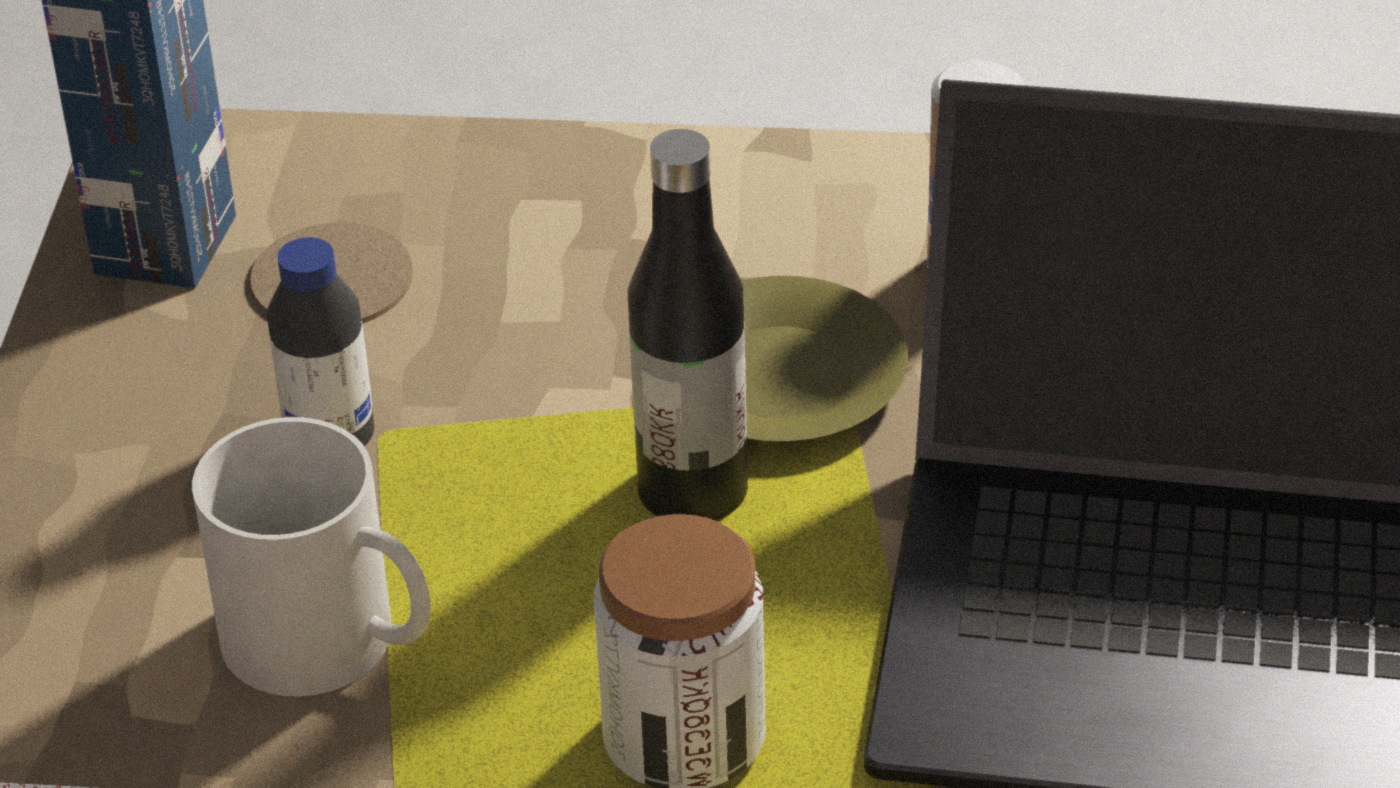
In this picture, how far from the camera is the spot at pixel (588, 78), in cm? Round it. -> 310 centimetres
Can you tell how far the bottle near (687, 344) is from the camera, in cm? Round it. -> 168 centimetres
What is the distance between the camera and the mug near (304, 581), in cm? Round it. -> 162 centimetres
What's the straight distance from the bottle near (687, 344) over to the mug near (304, 581), in cm? Round it. -> 23 centimetres
